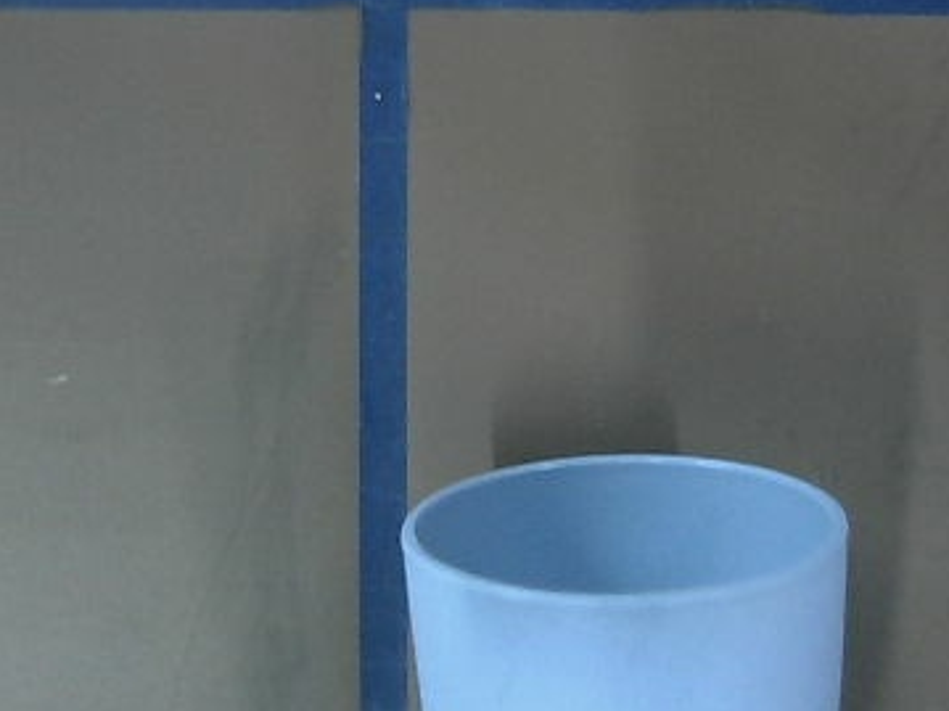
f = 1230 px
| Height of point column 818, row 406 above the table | 0.0 in |
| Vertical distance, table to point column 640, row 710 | 2.8 in |
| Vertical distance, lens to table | 10.0 in |
